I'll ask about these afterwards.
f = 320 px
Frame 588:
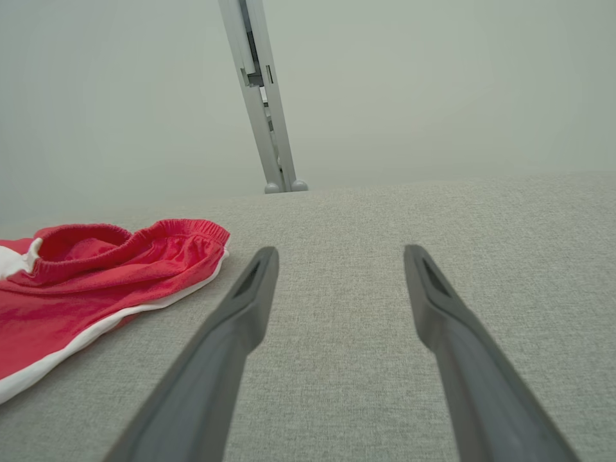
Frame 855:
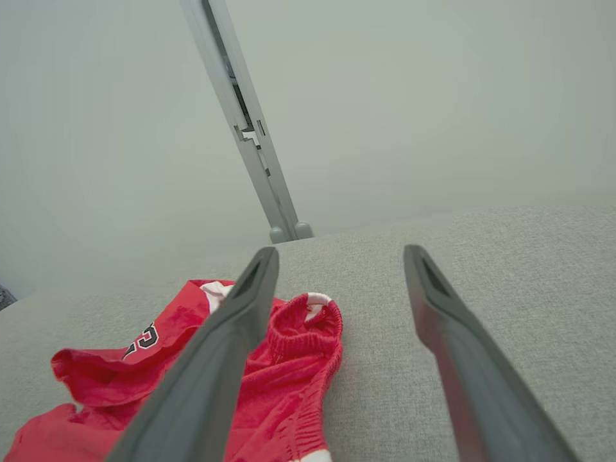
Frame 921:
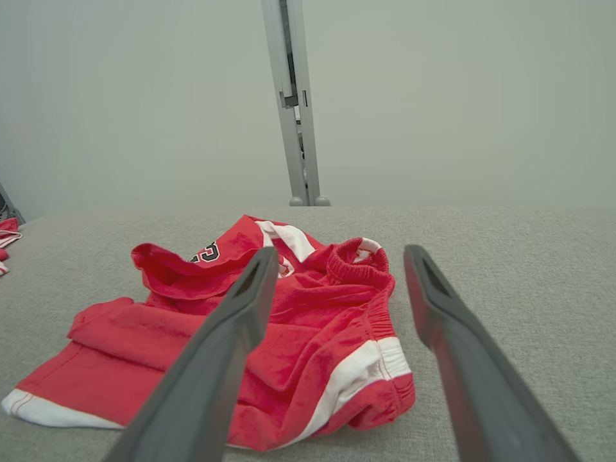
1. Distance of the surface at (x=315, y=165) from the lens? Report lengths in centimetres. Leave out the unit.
79.3
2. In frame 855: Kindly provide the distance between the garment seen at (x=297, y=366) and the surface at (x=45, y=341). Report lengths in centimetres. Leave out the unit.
37.2
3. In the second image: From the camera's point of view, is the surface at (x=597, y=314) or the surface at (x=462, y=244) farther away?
surface at (x=462, y=244)
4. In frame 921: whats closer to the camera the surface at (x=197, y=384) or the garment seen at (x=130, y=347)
surface at (x=197, y=384)
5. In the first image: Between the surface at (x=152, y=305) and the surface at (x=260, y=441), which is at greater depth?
surface at (x=152, y=305)
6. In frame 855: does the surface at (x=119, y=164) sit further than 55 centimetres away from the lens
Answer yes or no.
yes
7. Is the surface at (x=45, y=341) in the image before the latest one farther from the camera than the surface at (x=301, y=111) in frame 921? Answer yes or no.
no
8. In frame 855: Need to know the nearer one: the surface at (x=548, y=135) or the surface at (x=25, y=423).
surface at (x=25, y=423)
